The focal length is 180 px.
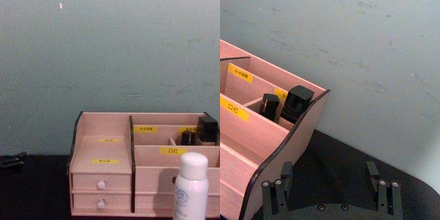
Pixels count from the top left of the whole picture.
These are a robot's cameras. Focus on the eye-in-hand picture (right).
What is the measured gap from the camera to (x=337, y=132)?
0.449 m

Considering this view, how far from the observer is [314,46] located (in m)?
0.387

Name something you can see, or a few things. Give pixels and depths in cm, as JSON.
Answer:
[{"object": "wall", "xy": [376, 59], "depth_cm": 36.7}]

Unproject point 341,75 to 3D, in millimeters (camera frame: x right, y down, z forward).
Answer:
(25, -75, 395)

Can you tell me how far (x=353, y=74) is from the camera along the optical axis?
38.8 cm

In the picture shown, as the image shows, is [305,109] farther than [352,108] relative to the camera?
No

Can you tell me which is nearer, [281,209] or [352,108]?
[281,209]

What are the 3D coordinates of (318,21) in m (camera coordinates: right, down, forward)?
(-0.024, -0.181, 0.366)

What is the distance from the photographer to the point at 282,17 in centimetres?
37.9

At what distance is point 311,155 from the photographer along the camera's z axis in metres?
0.355

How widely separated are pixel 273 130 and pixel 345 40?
0.797 ft

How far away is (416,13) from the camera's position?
12.80 inches

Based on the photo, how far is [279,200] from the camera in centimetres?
12.0

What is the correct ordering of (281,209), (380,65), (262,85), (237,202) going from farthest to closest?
(380,65)
(262,85)
(237,202)
(281,209)

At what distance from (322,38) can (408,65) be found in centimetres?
18.2

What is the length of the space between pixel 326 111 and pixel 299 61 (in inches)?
5.21

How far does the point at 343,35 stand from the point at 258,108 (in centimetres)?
22.2

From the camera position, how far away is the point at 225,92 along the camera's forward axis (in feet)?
1.006
